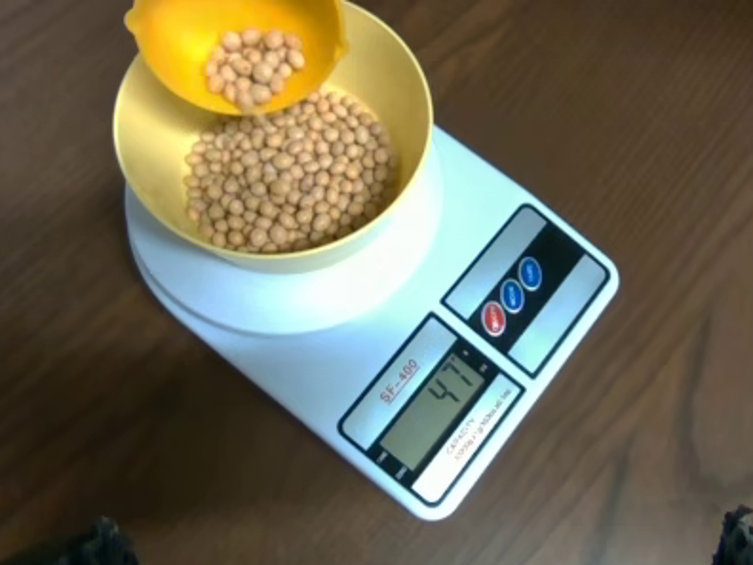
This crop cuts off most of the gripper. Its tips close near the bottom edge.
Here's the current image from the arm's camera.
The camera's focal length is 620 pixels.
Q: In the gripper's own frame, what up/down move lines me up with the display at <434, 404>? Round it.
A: It's 0.07 m down.
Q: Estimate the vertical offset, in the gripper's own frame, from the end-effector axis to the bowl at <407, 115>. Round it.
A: Move the gripper 0.04 m up.
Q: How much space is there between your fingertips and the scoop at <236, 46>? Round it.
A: approx 0.24 m
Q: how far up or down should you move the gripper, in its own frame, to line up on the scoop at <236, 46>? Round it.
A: Move the gripper 0.07 m up.
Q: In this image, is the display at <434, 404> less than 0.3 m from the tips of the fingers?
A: yes
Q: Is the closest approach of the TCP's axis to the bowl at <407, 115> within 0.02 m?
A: no
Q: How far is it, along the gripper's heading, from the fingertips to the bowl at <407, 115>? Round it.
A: Something like 0.20 m.
